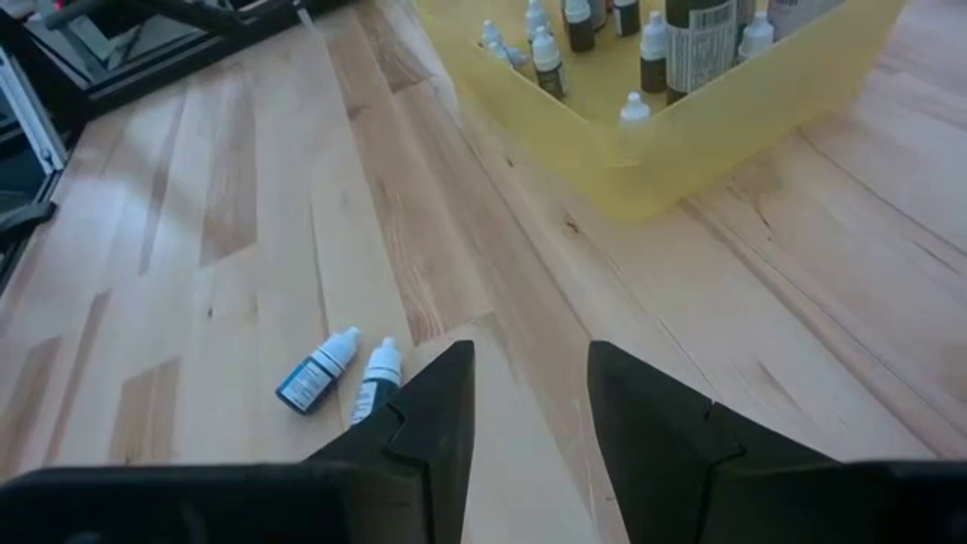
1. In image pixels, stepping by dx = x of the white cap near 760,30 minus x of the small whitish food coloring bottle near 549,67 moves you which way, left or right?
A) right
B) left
A
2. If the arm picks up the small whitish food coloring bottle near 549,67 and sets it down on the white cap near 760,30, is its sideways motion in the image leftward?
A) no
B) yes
A
